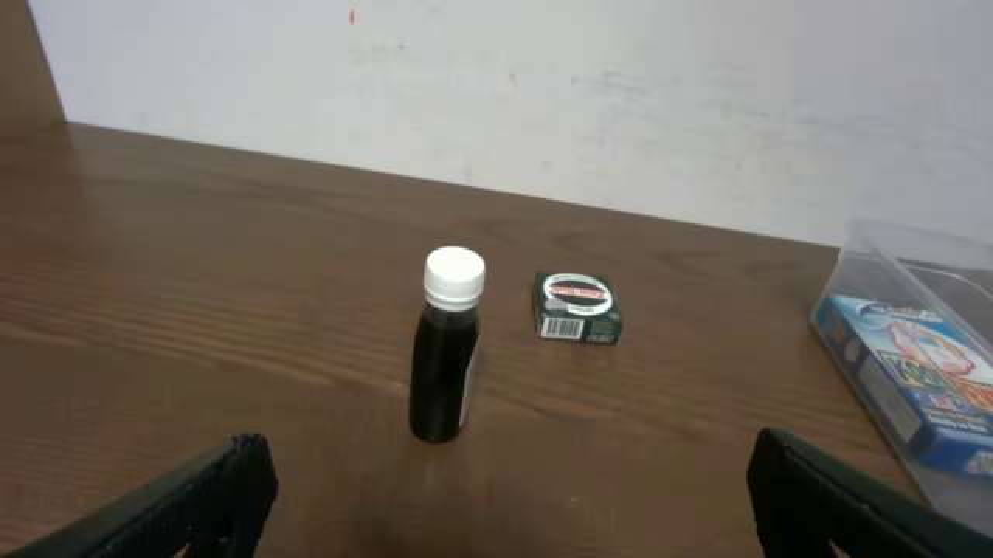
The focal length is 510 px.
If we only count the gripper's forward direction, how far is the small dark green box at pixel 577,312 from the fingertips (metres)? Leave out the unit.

0.260

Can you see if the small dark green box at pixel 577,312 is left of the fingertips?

No.

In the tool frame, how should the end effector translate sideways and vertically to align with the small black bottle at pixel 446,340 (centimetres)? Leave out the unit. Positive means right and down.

(-2.7, 6.9)

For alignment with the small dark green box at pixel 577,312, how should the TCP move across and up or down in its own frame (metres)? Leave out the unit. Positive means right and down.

(0.059, 0.116)

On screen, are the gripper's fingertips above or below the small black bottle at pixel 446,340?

Below.

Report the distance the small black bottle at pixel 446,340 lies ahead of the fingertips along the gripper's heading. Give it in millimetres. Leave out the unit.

147

